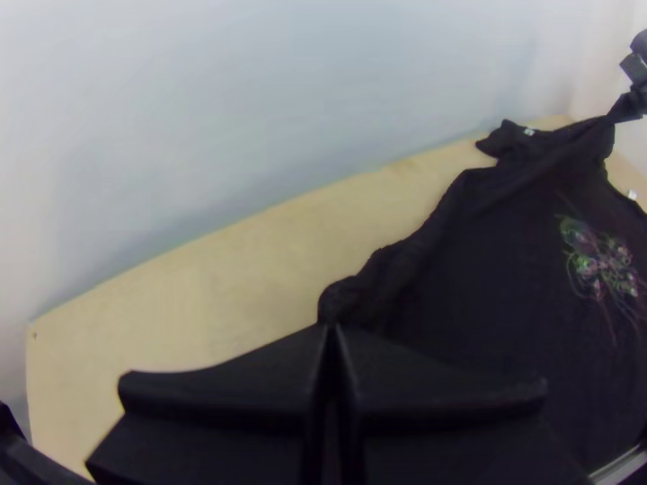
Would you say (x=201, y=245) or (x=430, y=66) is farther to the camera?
(x=430, y=66)

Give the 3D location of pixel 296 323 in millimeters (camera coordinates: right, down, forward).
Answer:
(-24, 74, 276)

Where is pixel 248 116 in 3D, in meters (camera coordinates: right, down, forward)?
(-0.084, -0.141, 0.320)

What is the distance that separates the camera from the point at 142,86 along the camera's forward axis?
0.773 ft

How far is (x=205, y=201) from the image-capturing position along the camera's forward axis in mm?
361

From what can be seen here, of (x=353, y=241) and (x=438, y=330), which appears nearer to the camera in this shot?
(x=438, y=330)

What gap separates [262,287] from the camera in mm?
304

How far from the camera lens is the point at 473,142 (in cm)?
46.6

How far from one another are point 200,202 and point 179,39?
0.196m

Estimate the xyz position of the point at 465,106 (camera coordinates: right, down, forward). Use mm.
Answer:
(260, -252, 488)

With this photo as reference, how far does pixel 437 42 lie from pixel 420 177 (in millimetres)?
213

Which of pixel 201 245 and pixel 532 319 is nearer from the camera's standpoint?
pixel 532 319

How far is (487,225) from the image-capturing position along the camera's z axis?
0.322 m

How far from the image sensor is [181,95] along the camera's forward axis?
265 millimetres

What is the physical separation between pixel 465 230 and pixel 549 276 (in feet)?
0.378

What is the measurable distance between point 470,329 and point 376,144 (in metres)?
0.305

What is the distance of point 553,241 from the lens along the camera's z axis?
31.4 cm

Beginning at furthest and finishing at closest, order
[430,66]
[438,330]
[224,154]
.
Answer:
[430,66], [224,154], [438,330]

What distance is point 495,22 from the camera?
38.0 centimetres

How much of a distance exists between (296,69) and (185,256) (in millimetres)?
248

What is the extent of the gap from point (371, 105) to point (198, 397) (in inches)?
16.65

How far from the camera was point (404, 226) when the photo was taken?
13.59 inches

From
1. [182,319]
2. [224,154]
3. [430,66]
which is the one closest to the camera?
[182,319]
